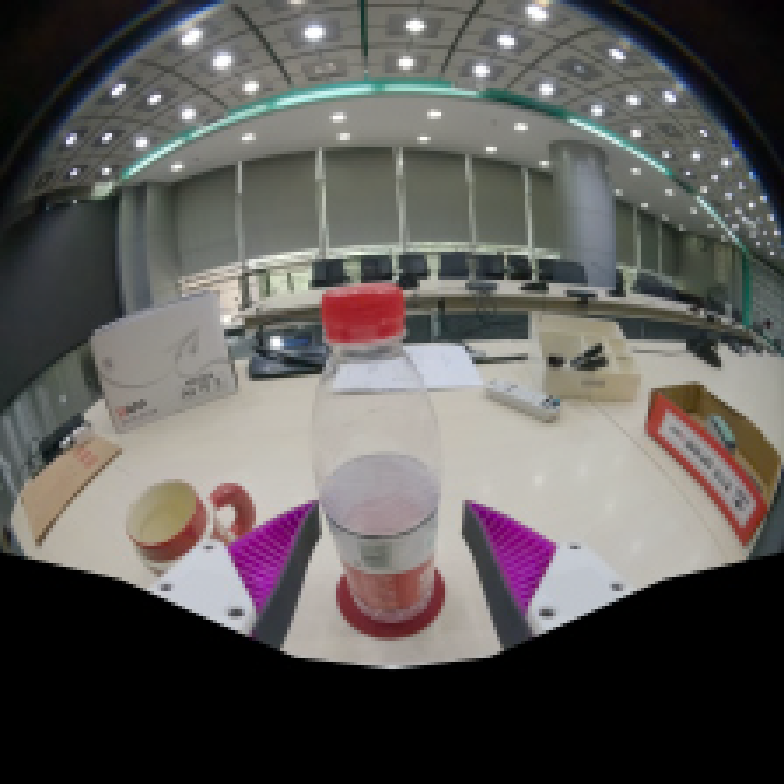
The red cap at (365,313), when compared with the mug at (169,519) in the photo, sits on the right.
from the camera's view, the red cap at (365,313) is, relative to the box at (152,362), on the right.
Vertical direction in the photo, the mug at (169,519) to the red cap at (365,313): up.
Pushing the red cap at (365,313) to the box at (152,362) moves it, in depth from the camera, farther
the mug at (169,519) is the destination; in depth from the camera, the box at (152,362) goes closer
